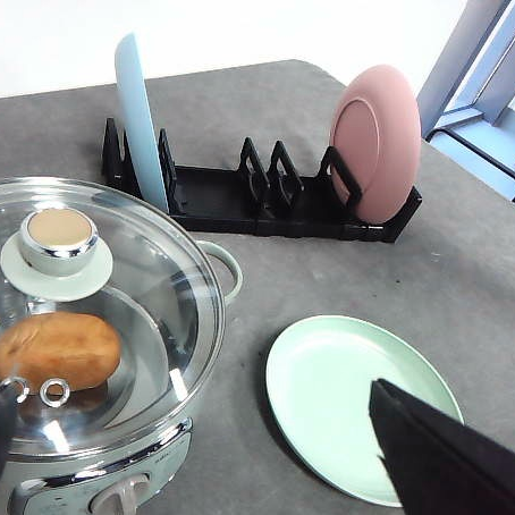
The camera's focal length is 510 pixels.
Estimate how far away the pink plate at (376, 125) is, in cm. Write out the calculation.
Real span ≈ 17.6 cm
Opposite edges: (356, 78), (403, 204)
Span in the image = √((403 − 356)² + (204 − 78)²) = 134 px
Depth = focal length × real span / span in the image = 510 × 17.6 / 134 = 67.0 cm
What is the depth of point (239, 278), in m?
0.436
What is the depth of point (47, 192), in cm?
43.0
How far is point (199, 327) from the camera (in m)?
0.381
